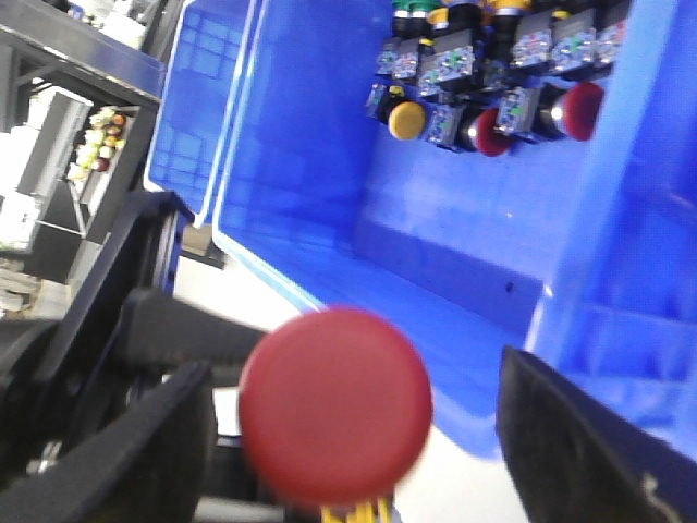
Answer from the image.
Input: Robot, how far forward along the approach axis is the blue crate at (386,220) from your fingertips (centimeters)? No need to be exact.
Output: 43 centimeters or so.
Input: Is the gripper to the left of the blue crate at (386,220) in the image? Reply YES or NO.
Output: YES
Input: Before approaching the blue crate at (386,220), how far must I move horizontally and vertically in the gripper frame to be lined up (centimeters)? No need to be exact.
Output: Go 4 centimeters to the right and 9 centimeters down.
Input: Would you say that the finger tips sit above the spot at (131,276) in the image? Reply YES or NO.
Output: NO.
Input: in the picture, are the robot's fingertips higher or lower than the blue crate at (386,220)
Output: The robot's fingertips are lower in the picture.
